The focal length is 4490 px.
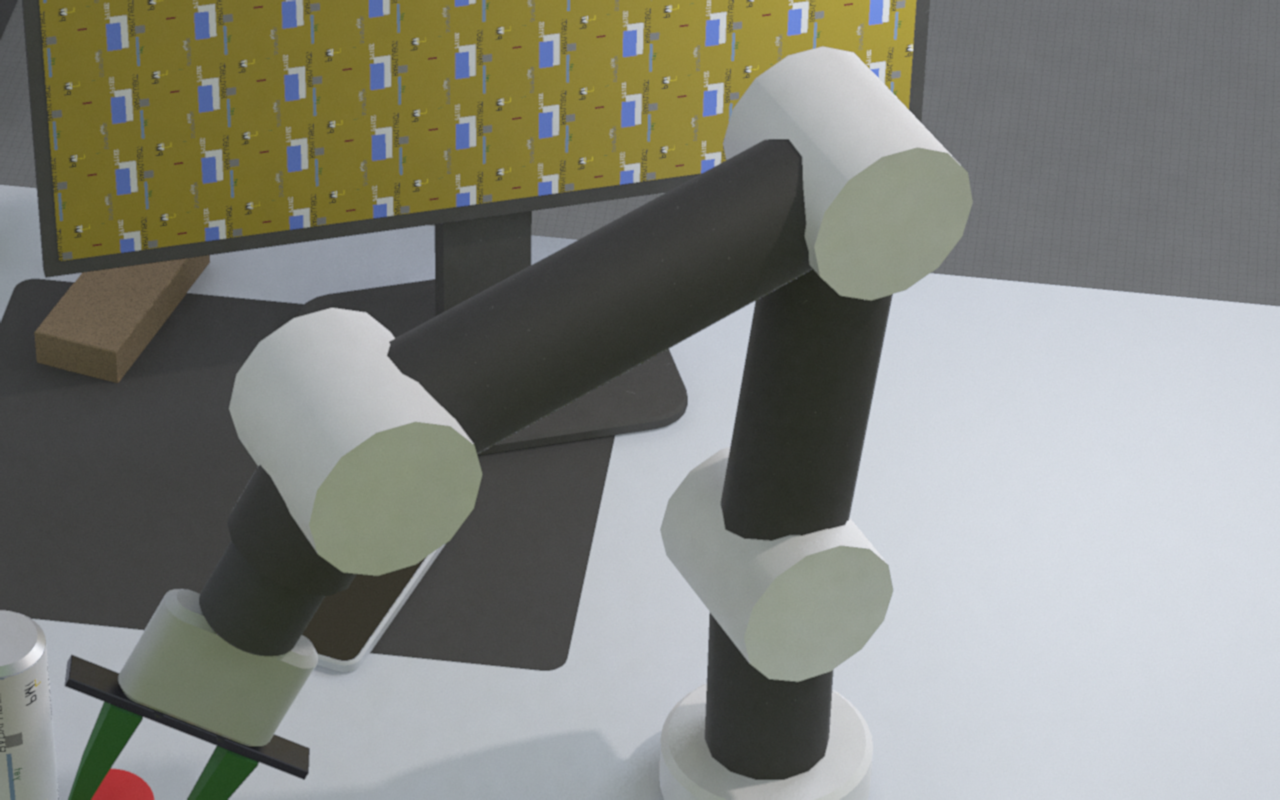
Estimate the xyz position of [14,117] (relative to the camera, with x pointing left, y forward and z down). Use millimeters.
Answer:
(589, 4229, -266)

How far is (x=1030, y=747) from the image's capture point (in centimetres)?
251.9

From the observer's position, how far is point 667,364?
276.9 centimetres

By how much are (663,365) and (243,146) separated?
312mm

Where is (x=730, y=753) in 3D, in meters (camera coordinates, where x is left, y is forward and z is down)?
(-0.049, 2.440, 0.192)

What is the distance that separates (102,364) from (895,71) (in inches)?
20.35

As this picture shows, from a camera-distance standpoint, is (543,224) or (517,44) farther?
(543,224)

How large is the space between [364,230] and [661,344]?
1.743 feet

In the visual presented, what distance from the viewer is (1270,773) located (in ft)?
8.22

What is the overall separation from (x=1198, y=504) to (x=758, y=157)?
1.903 ft

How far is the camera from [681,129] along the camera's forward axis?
8.854 ft

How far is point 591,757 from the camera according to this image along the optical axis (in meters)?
2.51

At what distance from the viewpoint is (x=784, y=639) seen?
2355 mm

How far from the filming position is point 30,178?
415.3 cm

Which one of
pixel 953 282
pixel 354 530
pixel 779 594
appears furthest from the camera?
pixel 953 282

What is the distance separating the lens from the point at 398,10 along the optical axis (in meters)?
2.59

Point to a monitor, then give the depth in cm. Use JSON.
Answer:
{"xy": [406, 132], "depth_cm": 264.8}
